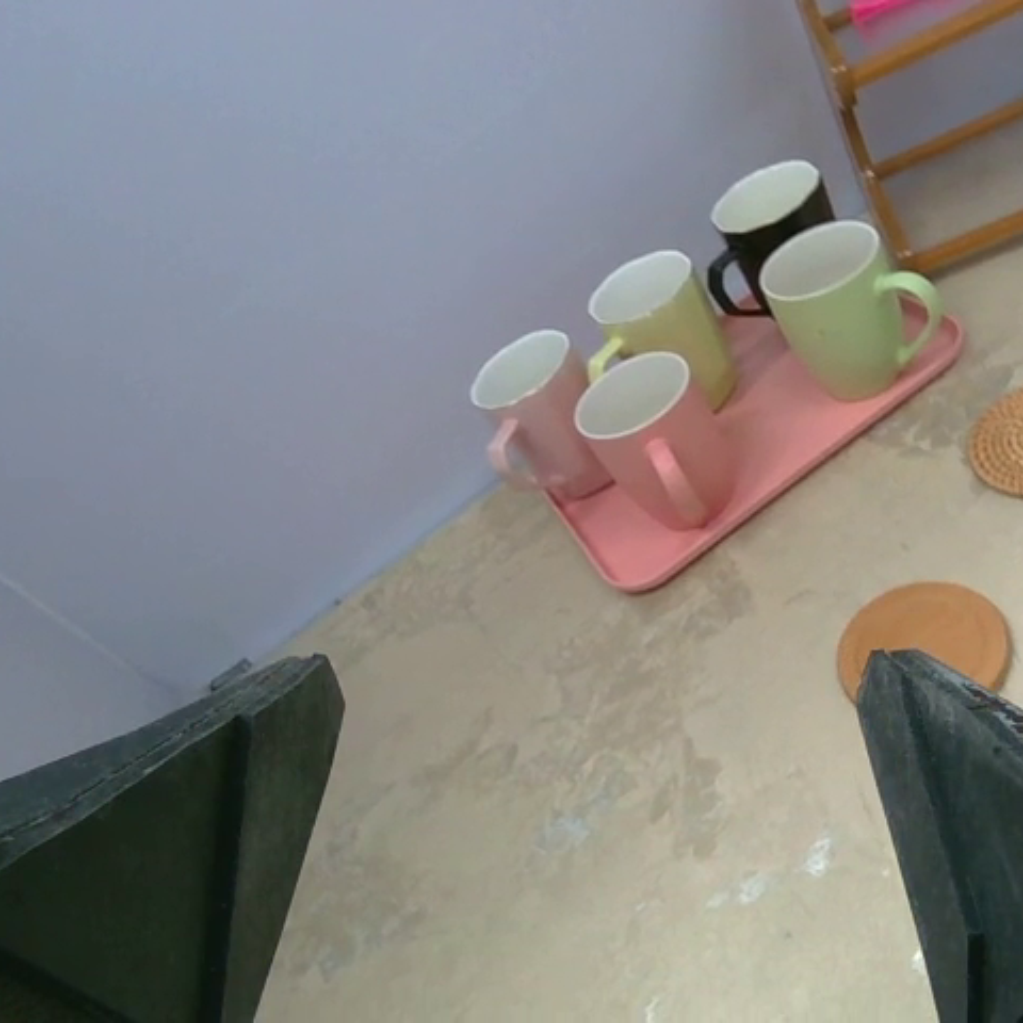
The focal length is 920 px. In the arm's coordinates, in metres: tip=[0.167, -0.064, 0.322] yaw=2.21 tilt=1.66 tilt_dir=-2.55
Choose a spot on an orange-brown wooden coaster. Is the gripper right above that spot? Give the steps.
Orange-brown wooden coaster: pixel (934, 619)
Where the gripper would land: below the picture
Gap right in the picture ≈ 0.036 m
Gap up in the picture ≈ 0.241 m
Picture right, in the arm's axes = (cos(yaw), sin(yaw)) = (cos(2.21), sin(2.21)) = (-0.597, 0.803)
Picture up, in the arm's axes = (-sin(yaw), cos(yaw)) = (-0.803, -0.597)
Move = gap right * picture right + gap up * picture up = 0.036 * (-0.597, 0.803) + 0.241 * (-0.803, -0.597) = (-0.215, -0.115) m
Target = tip + move = (0.167, -0.064) + (-0.215, -0.115) = (-0.048, -0.179) m
Distance to move = sqrt((-0.215)^2 + (-0.115)^2) = 0.244 m
Lined up (within 0.02 m)? 0.244 >= 0.02, so no
